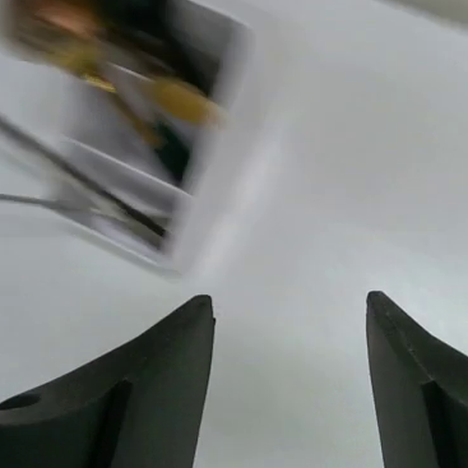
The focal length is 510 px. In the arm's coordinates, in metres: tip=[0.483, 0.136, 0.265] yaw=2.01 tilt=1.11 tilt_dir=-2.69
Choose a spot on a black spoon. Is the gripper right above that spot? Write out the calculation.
Black spoon: at (133, 1)
Going straight down, the gripper lands at: (309, 338)
Gap right in the picture ≈ -0.095 m
Gap up in the picture ≈ 0.182 m
Picture right, in the arm's axes = (cos(yaw), sin(yaw)) = (cos(2.01), sin(2.01)) = (-0.425, 0.905)
Picture up, in the arm's axes = (-sin(yaw), cos(yaw)) = (-0.905, -0.425)
Move = gap right × picture right + gap up × picture up = -0.095 × (-0.425, 0.905) + 0.182 × (-0.905, -0.425) = (-0.124, -0.163) m
New position = tip + move = (0.483, 0.136) + (-0.124, -0.163) = (0.359, -0.027) m
Distance to move = √((-0.124)² + (-0.163)²) = 0.205 m
Lined up (within 0.02 m)? 0.205 ≥ 0.02, so no
